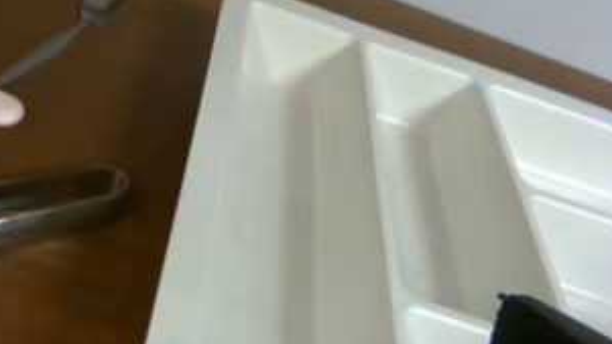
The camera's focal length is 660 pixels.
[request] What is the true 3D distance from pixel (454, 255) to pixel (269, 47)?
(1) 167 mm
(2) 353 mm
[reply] (1)
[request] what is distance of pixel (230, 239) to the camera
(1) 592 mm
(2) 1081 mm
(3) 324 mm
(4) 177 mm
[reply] (3)
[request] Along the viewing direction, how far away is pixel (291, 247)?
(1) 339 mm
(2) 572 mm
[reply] (1)
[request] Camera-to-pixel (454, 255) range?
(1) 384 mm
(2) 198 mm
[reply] (1)
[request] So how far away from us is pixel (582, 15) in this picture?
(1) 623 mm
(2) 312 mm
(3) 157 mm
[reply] (1)
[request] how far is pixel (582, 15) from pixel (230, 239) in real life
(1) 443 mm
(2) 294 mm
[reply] (1)
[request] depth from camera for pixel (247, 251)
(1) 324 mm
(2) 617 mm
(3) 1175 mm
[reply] (1)
